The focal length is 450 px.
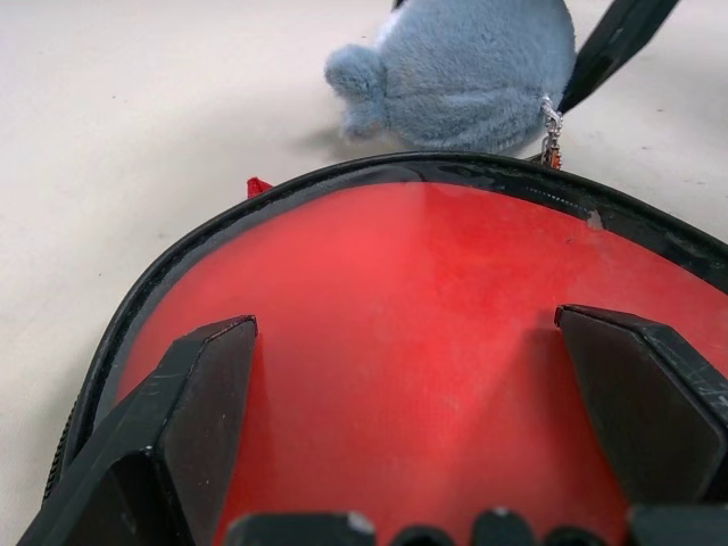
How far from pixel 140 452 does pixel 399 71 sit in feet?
0.442

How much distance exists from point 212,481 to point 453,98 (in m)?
0.130

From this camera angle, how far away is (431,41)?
140 millimetres

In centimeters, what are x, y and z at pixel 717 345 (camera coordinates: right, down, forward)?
(8.3, 1.6, 10.3)

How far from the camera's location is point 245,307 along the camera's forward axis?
0.112 metres

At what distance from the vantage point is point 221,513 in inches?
3.20

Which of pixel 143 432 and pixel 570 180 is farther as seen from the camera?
pixel 570 180

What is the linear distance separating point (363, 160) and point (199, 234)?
0.180 ft

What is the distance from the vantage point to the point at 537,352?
0.340ft

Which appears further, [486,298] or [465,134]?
[465,134]

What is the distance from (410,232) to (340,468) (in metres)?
0.066

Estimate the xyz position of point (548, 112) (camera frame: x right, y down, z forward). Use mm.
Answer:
(62, -55, 147)

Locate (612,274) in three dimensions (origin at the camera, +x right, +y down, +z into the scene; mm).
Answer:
(66, -1, 117)

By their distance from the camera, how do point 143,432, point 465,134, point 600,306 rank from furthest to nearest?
point 465,134
point 600,306
point 143,432

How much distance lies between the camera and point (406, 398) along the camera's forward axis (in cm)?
9.7

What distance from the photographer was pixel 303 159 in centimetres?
17.0

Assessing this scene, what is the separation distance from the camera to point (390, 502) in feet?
0.279

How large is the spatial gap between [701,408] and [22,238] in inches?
6.95

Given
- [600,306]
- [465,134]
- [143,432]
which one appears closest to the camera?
[143,432]

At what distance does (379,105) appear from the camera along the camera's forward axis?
15.6 cm

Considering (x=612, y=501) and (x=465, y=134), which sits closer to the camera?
(x=612, y=501)

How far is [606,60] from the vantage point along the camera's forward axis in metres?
0.149
